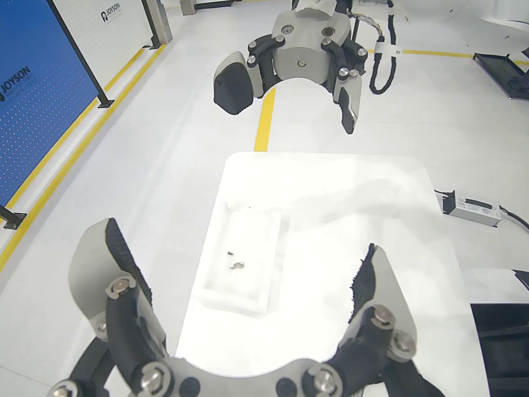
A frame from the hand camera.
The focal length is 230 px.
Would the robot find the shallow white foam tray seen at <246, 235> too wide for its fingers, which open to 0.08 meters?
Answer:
yes
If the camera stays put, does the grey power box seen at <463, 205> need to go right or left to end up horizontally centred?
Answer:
left
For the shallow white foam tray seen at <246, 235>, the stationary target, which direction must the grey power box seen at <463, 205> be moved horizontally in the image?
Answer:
left
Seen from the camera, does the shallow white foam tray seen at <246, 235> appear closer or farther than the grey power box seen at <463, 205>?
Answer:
closer
